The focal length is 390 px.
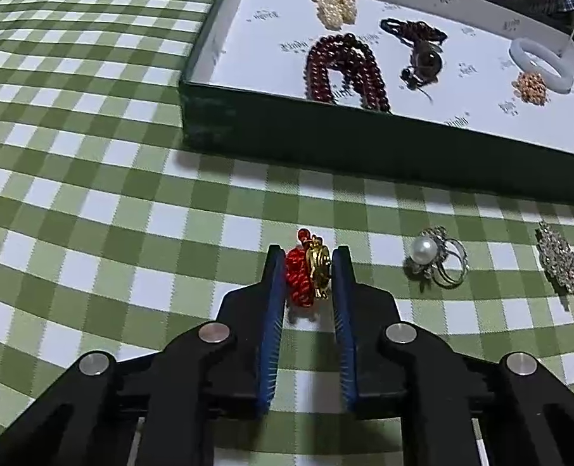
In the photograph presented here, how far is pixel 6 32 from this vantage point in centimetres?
19.3

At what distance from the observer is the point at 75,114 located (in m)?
0.165

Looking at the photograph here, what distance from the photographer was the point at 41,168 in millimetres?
147

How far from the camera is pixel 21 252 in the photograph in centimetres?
12.6

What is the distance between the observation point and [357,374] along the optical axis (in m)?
0.074

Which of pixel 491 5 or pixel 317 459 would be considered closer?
pixel 317 459

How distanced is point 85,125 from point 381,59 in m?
0.181

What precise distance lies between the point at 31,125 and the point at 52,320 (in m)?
0.101

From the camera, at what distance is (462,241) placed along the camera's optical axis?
0.528 ft

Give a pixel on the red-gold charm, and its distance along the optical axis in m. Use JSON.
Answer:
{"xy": [308, 275], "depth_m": 0.132}

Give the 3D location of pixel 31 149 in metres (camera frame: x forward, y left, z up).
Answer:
(0.151, 0.120, 0.033)

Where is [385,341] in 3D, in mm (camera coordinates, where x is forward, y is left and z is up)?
(78, -20, -23)

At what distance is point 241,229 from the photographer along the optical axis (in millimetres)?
149

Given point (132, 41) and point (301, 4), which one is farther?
point (301, 4)

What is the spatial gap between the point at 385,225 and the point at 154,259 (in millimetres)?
93

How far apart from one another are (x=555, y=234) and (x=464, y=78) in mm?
132

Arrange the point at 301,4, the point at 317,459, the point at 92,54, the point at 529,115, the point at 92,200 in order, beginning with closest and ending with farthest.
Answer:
1. the point at 317,459
2. the point at 92,200
3. the point at 92,54
4. the point at 529,115
5. the point at 301,4

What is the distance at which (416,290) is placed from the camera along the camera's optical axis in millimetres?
146
